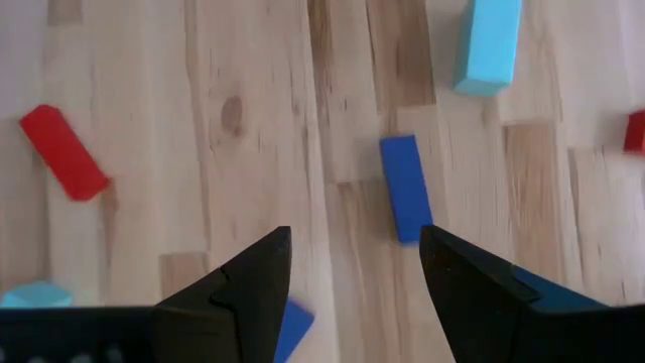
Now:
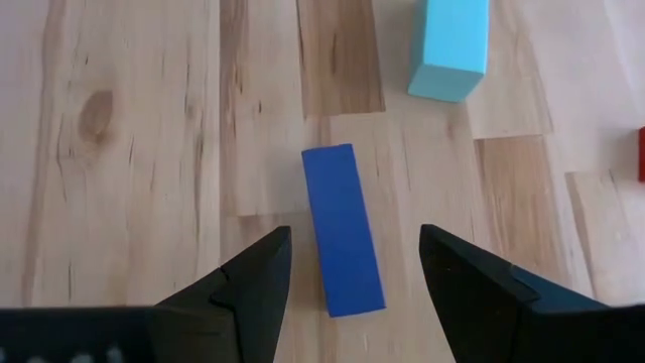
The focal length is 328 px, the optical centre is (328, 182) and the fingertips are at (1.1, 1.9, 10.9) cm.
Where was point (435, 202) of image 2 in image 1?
[471, 172]
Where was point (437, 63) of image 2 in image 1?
[477, 71]
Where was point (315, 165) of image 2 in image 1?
[390, 152]
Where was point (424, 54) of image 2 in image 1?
[468, 64]
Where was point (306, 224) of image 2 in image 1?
[383, 188]
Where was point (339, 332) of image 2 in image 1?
[405, 254]
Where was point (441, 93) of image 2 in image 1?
[479, 91]
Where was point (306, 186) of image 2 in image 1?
[382, 162]
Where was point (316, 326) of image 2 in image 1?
[391, 252]
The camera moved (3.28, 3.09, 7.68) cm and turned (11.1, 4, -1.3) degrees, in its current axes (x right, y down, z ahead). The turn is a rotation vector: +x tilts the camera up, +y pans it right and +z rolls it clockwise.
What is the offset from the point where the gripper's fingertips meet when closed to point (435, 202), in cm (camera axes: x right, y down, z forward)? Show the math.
Match in image 1: (471, 172)
Lens distortion: small
Corrected for the turn = (471, 172) rotated by (-11.1, -4, 1.3) degrees = (446, 238)
Shift in y = 238 - 202 = 36 px
Pixels from centre = 238 - 182 = 56 px
Depth = (focal length * move down - pixels from centre * move ahead) / shift = (328 * 3.09 - 56 * 7.68) / 36 = (1013.52 - 430.08) / 36 = 583.44 / 36 = 16.2 cm
Right of the camera = (x - centre x) * depth / focal length = (435 - 328) * 16.2 / 328 = 5.3 cm
Down from the camera = (y - centre y) * depth / focal length = (202 - 182) * 16.2 / 328 = 1.0 cm
Offset = (right, down, depth) - fingertips = (5.3, 1.0, 16.2) - (1.1, 1.9, 10.9) = (4.2, -0.9, 5.3) cm
Would the fingertips close on that exact spot? no
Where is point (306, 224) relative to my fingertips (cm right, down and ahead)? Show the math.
Match in image 1: (383, 188)
Lens distortion: small
Corrected for the turn = (383, 188) rotated by (-11.1, -4, 1.3) degrees = (360, 253)
Shift in x = 360 - 306 = 54 px
Pixels from centre = 360 - 328 = 32 px
Depth = (focal length * move right - pixels from centre * move ahead) / shift = (328 * 3.28 - 32 * 7.68) / 54 = (1075.84 - 245.76) / 54 = 830.08 / 54 = 15.4 cm
Right of the camera = (x - centre x) * depth / focal length = (306 - 328) * 15.4 / 328 = -1.0 cm
Down from the camera = (y - centre y) * depth / focal length = (224 - 182) * 15.4 / 328 = 2.0 cm
Offset = (right, down, depth) - fingertips = (-1.0, 2.0, 15.4) - (1.1, 1.9, 10.9) = (-2.1, 0.1, 4.5) cm
Would the fingertips close on that exact spot? no
